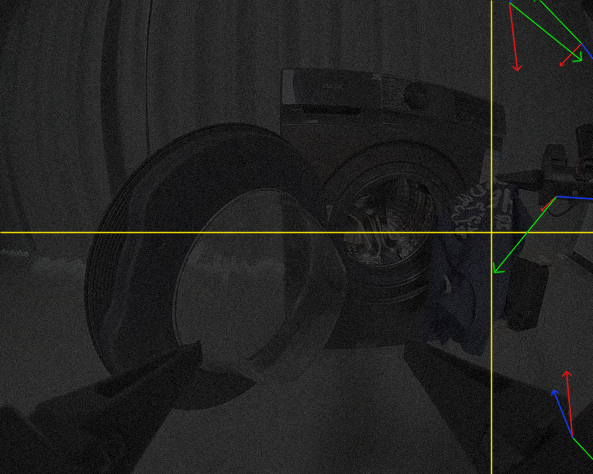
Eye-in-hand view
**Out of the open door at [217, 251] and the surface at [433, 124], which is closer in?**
open door at [217, 251]

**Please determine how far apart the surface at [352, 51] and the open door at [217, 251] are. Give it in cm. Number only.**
109

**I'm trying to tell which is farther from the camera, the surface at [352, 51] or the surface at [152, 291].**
surface at [352, 51]

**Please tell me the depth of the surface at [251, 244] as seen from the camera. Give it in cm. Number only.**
24

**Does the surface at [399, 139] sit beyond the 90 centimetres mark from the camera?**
no

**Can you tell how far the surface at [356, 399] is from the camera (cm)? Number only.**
54

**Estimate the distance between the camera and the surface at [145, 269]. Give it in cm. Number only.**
17

